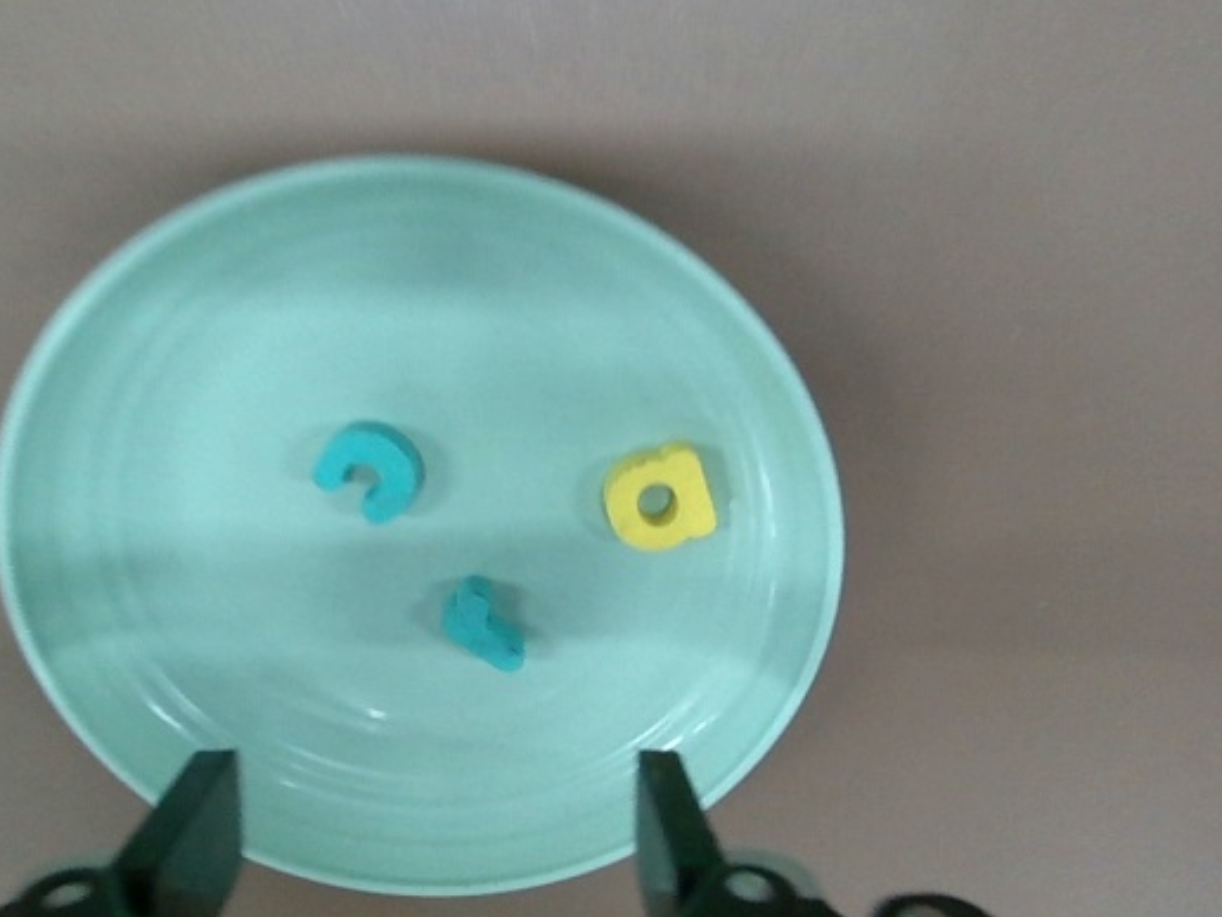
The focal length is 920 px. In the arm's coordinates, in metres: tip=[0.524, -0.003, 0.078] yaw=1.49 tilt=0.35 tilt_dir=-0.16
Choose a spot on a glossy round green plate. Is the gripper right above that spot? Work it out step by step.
Glossy round green plate: pixel (159, 337)
Spot straight below the gripper: (461, 555)
Gap right in the picture ≈ -0.065 m
Gap up in the picture ≈ 0.061 m
Picture right, in the arm's axes = (cos(yaw), sin(yaw)) = (cos(1.49), sin(1.49)) = (0.081, 0.997)
Picture up, in the arm's axes = (-sin(yaw), cos(yaw)) = (-0.997, 0.081)
Move = gap right · picture right + gap up · picture up = -0.065 · (0.081, 0.997) + 0.061 · (-0.997, 0.081) = (-0.066, -0.060) m
Goal = tip + move = (0.524, -0.003) + (-0.066, -0.060) = (0.458, -0.063) m
Length of the move = √((-0.066)² + (-0.060)²) = 0.089 m
Lined up (within 0.02 m)? 0.089 ≥ 0.02, so no
